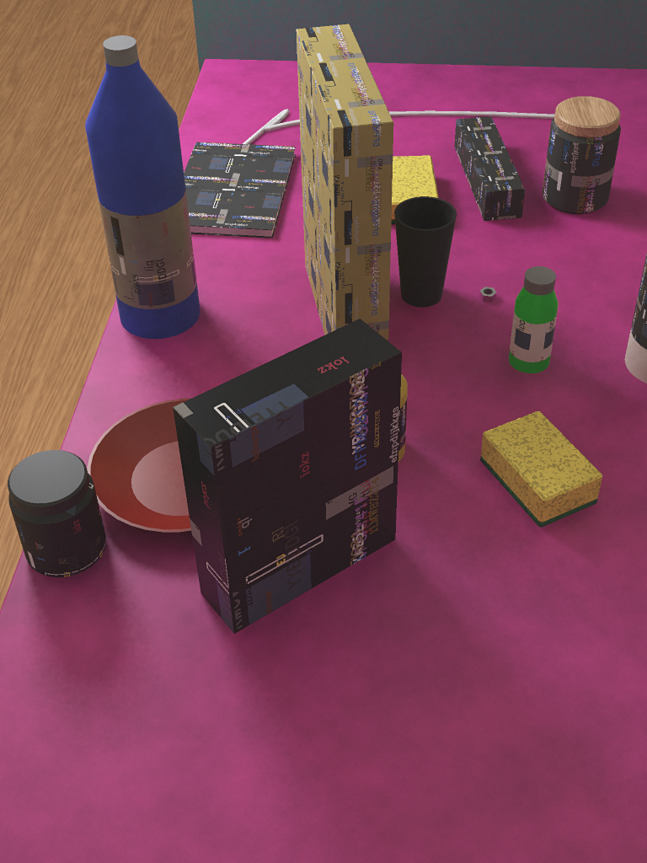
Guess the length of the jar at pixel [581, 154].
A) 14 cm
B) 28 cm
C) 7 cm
A
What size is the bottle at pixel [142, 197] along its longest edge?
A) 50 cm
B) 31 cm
B
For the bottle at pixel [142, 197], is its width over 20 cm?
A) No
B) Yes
A
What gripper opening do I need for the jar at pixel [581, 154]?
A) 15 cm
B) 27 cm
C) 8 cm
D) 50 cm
C
